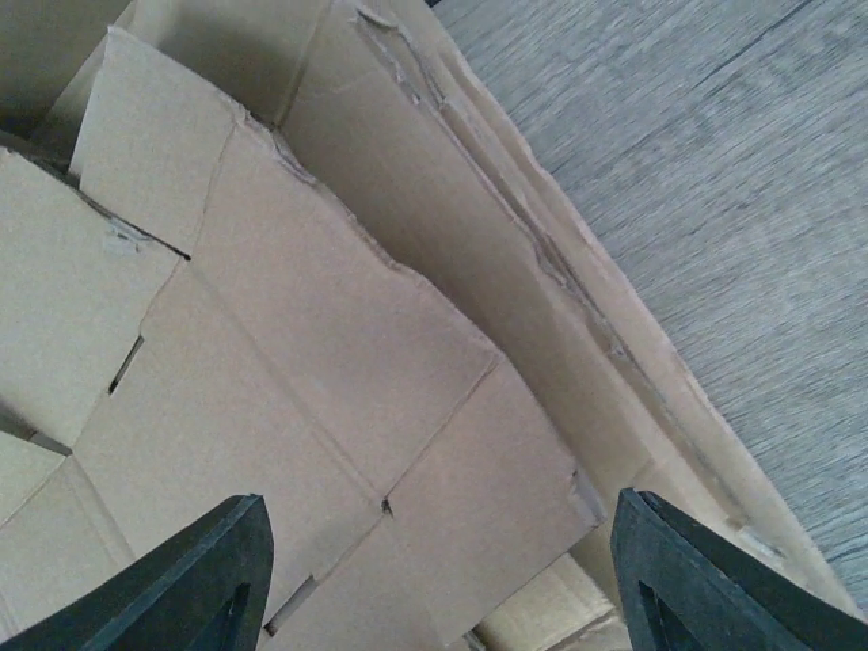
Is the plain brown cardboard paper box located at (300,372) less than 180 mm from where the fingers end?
Yes

